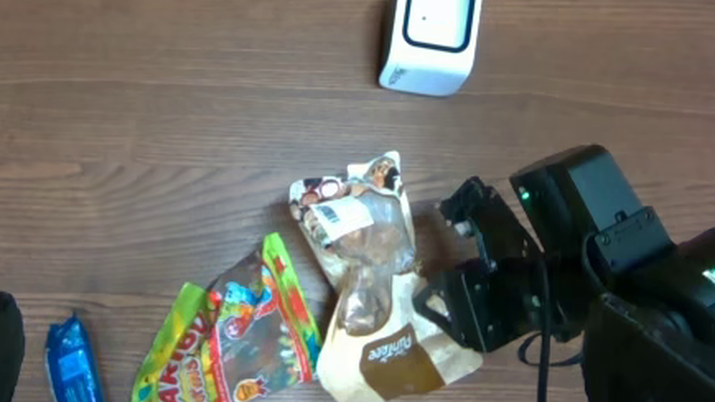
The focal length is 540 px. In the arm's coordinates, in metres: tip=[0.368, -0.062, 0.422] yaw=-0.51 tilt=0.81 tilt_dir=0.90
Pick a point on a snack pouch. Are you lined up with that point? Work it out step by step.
Snack pouch: pixel (234, 350)
Spot straight below the gripper: (220, 325)
Error right in the image ≈ 0.013 m
Error up in the image ≈ -0.020 m
Image right, in the arm's axes = (cos(yaw), sin(yaw)) = (cos(-0.51), sin(-0.51)) = (0.873, -0.488)
Image up, in the arm's axes = (-sin(yaw), cos(yaw)) = (0.488, 0.873)
Move = error right * image right + error up * image up = 0.013 * (0.873, -0.488) + (-0.020) * (0.488, 0.873) = (0.002, -0.024) m
Goal = tip + move = (0.368, -0.062) + (0.002, -0.024) = (0.370, -0.086) m
Distance to move = sqrt(0.002^2 + (-0.024)^2) = 0.024 m
Lined up (within 0.02 m)? 0.024 >= 0.02, so no
